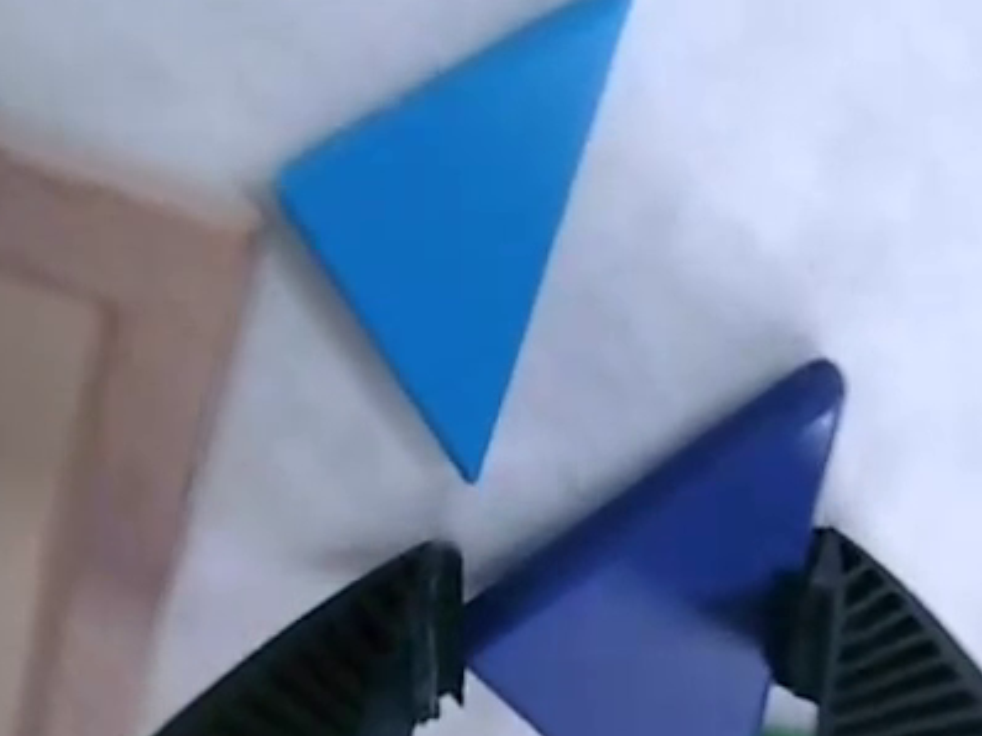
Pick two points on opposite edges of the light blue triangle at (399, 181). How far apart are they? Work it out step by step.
Real size ≈ 2.2 cm
Edge pixels: (305, 151), (559, 232)
Apparent size = √((559 - 305)² + (232 - 151)²) = 267 px
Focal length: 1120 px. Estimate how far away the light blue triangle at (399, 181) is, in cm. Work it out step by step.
Distance = focal length × real size / apparent size = 1120 × 2.2 / 267 = 9.2 cm
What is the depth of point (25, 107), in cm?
10.5
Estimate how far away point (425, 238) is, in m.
0.096
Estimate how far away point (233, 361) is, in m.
0.116
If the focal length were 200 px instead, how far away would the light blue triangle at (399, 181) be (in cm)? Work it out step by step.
Distance = focal length × real size / apparent size = 200 × 2.2 / 267 = 1.6 cm
